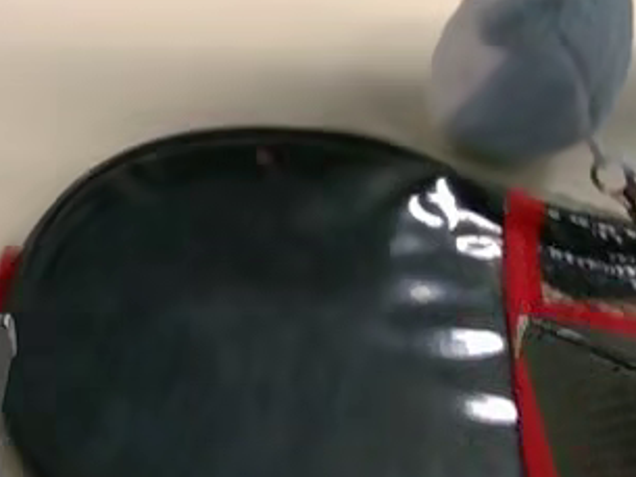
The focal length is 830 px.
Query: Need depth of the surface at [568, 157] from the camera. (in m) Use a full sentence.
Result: Relative to the camera, the surface at [568, 157] sits at a depth of 0.35 m.
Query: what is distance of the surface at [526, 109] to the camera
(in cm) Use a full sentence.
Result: The surface at [526, 109] is at a depth of 32 cm.
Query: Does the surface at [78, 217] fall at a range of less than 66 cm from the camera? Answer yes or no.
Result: yes
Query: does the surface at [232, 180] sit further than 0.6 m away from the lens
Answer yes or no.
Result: no
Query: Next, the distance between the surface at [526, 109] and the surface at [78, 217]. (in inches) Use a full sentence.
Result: The surface at [526, 109] and the surface at [78, 217] sit about 7 in from each other.
